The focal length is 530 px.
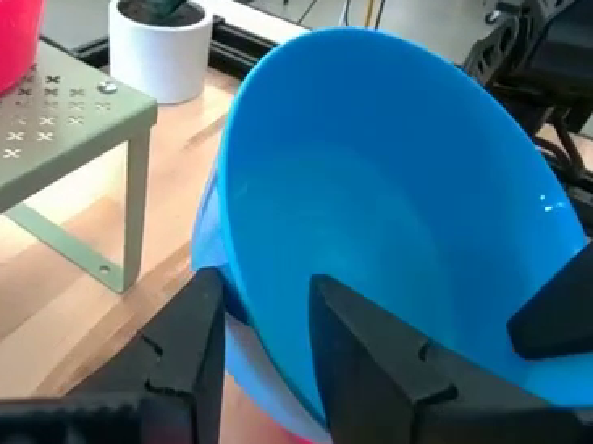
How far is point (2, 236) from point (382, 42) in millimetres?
279

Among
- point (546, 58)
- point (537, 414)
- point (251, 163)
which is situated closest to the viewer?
point (537, 414)

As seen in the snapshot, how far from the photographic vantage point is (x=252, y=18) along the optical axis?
68.8 centimetres

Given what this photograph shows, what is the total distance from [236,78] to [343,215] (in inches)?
15.92

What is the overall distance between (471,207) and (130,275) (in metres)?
0.203

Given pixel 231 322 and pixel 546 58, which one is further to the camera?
pixel 546 58

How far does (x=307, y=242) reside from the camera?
0.593 feet

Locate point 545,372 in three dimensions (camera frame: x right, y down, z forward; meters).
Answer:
(0.071, 0.043, 0.163)

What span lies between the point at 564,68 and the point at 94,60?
16.11 inches

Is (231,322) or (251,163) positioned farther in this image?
(251,163)

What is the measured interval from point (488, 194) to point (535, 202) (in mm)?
15

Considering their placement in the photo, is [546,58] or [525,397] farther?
[546,58]

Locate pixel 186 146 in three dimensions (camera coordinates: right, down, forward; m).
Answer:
(-0.096, -0.066, 0.445)

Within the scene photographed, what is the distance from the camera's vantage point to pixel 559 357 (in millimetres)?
163

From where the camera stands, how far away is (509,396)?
0.065 m

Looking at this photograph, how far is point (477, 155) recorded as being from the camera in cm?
19.3

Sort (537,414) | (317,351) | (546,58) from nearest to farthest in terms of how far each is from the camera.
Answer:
(537,414) < (317,351) < (546,58)

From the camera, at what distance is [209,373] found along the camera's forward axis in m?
0.076

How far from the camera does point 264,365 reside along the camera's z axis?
108 millimetres

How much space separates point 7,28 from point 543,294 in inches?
8.19

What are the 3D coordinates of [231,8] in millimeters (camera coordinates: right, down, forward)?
(-89, -291, 700)

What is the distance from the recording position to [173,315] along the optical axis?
0.081 m

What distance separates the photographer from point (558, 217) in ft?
0.606
